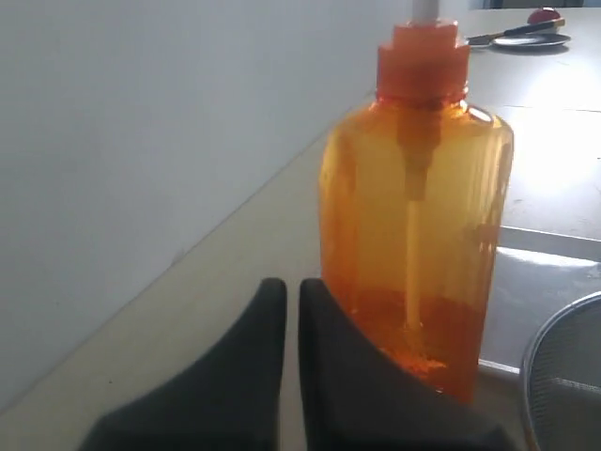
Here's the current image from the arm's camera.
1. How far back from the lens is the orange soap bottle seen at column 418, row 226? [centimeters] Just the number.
17.1
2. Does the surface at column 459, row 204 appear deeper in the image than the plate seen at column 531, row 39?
no
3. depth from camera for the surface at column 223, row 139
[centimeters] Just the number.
48.3
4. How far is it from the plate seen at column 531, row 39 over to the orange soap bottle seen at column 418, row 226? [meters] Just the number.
1.220
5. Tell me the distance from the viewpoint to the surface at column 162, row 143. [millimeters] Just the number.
406
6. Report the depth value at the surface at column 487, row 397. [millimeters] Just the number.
303
